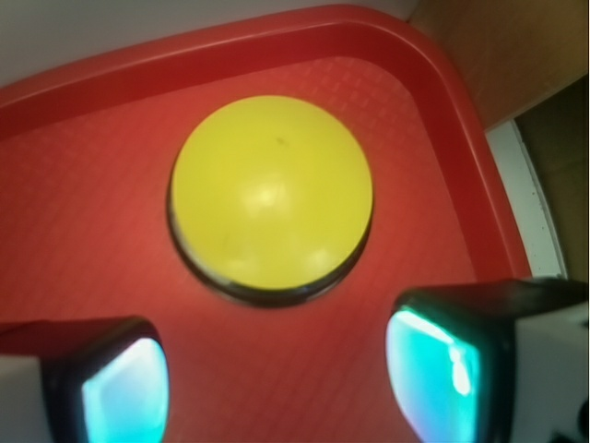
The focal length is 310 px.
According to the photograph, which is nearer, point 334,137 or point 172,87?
point 334,137

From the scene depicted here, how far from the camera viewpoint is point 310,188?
0.102m

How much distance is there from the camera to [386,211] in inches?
5.65

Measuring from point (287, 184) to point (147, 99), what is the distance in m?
0.089

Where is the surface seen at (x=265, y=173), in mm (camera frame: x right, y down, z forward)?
(-5, -17, 101)

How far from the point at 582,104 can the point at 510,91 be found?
0.149ft

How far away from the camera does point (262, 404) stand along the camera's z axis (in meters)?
0.130

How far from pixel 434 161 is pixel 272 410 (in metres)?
0.139

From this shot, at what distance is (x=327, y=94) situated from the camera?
14.7 centimetres

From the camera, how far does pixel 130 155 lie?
137 millimetres

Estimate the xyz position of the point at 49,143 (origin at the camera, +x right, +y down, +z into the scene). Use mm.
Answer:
(-107, -38, 134)

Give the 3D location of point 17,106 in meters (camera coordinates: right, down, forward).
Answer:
(-0.119, -0.054, 0.125)

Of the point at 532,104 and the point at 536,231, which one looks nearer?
the point at 532,104

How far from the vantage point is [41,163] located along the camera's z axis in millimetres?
132

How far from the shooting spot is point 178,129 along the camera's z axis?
140 mm

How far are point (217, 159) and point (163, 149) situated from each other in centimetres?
5.1

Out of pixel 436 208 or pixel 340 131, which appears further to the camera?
pixel 436 208

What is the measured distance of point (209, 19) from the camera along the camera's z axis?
12.9 cm

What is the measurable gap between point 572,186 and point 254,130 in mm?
162

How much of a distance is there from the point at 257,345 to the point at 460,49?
0.161m

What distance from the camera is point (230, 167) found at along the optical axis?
0.101m
